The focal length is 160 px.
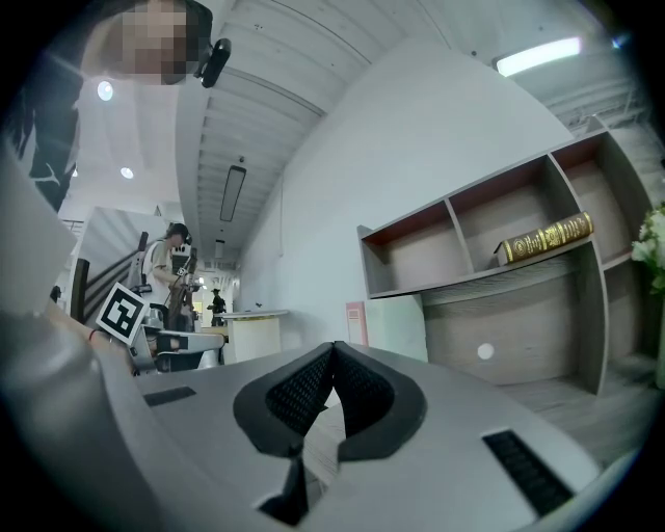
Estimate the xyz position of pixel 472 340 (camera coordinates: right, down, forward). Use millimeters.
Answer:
(410, 220, 349)

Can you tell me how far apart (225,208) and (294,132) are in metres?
1.42

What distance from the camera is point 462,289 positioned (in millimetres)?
382

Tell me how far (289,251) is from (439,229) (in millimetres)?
1195

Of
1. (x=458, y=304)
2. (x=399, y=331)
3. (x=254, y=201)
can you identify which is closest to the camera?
(x=399, y=331)

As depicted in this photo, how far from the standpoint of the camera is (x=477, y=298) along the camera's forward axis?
0.35m

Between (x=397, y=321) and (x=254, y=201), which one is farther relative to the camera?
(x=254, y=201)

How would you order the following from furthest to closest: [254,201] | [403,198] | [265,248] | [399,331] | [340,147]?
[254,201] → [265,248] → [340,147] → [403,198] → [399,331]

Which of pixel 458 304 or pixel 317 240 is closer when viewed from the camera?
pixel 458 304

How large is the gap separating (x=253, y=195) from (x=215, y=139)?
43.02 inches

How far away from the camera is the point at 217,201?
2215mm

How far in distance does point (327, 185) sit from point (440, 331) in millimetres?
1036

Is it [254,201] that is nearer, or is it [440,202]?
[440,202]

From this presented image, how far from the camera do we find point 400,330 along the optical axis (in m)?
0.34

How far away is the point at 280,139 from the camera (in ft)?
4.92

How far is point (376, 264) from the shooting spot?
0.58 meters

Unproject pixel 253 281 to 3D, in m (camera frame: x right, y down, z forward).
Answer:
(-1.356, 0.258, 2.483)

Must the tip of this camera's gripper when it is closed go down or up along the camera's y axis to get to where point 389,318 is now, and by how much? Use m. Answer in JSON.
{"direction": "down", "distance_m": 0.064}

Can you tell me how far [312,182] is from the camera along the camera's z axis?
3.932 feet

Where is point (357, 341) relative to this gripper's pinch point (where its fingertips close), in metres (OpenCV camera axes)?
(0.068, 0.134, 0.260)

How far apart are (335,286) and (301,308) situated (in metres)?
0.41

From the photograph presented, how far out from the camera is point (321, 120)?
123.5 cm

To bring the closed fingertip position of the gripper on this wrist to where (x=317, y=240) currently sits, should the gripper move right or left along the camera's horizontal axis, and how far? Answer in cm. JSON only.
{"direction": "left", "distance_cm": 10.1}

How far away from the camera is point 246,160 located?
1.67 metres

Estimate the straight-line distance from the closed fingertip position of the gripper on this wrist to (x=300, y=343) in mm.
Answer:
1163

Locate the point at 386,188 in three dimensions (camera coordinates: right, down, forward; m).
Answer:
(0.238, -0.351, 0.653)

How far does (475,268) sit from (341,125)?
1.29 metres
